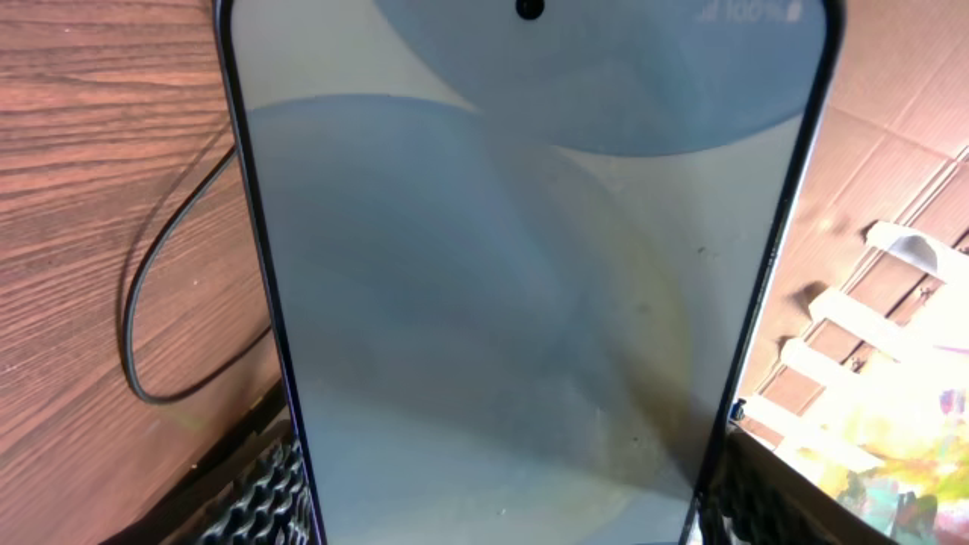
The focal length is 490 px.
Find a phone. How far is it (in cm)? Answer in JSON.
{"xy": [526, 158], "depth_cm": 6.6}
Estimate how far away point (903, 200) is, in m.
0.774
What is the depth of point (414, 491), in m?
0.092
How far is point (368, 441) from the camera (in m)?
0.087
